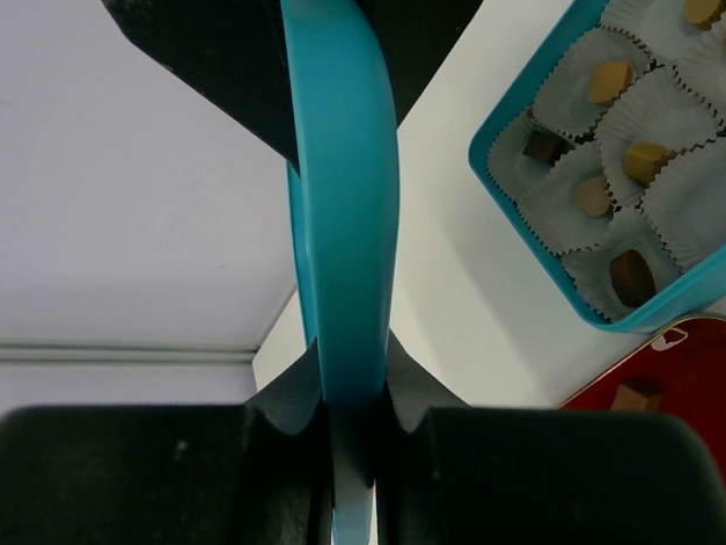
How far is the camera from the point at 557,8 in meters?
0.368

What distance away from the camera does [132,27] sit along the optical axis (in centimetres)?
7.0

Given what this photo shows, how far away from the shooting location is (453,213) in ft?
1.452

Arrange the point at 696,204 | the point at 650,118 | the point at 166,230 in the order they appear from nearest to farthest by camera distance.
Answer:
the point at 696,204 < the point at 650,118 < the point at 166,230

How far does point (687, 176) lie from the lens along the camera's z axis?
261 mm

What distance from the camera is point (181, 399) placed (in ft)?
2.398

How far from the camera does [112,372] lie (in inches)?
27.63

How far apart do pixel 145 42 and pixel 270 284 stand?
26.13 inches

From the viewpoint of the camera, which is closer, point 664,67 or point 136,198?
point 664,67

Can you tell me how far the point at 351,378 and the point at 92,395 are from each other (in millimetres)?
727

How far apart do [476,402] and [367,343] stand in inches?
13.65

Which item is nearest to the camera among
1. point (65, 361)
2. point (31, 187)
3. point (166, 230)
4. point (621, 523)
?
point (621, 523)

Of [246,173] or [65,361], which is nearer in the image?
[246,173]

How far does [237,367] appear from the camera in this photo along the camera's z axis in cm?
82.3

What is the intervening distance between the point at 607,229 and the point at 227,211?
1.460 feet

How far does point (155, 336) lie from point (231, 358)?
0.450ft

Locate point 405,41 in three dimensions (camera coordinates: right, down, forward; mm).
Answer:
(8, -41, 81)

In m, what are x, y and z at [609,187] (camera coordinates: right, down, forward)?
(0.159, -0.055, 0.290)

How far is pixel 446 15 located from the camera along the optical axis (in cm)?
7.9

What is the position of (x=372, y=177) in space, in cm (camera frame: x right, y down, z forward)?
(0.1, -1.3, 6.1)

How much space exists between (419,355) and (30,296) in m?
0.513

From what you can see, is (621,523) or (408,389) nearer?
(621,523)

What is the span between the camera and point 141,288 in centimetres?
64.2
